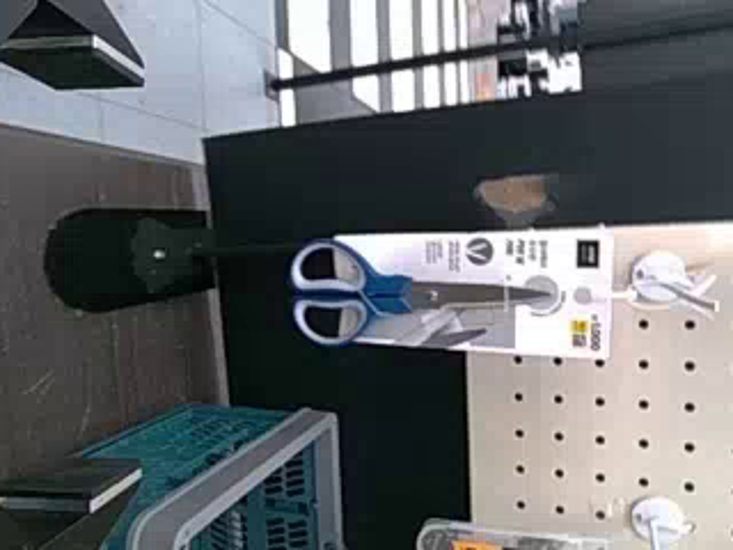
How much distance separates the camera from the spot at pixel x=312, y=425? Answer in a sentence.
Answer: The camera's distance to the spot at pixel x=312, y=425 comes out to 40.3 cm.
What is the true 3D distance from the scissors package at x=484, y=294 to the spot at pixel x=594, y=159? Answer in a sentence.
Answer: The actual distance between the scissors package at x=484, y=294 and the spot at pixel x=594, y=159 is close to 16.5 cm.
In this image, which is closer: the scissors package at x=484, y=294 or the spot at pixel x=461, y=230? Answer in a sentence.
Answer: Checking the scissors package at x=484, y=294 against the spot at pixel x=461, y=230, the one with less depth is the scissors package at x=484, y=294.
